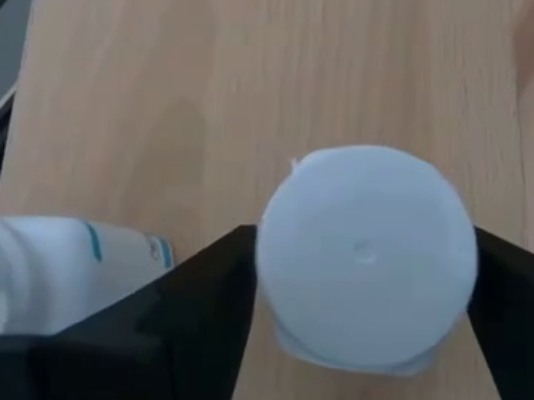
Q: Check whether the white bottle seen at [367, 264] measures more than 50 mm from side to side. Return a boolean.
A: False
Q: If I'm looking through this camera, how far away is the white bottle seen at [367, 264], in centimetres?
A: 8.0 cm.
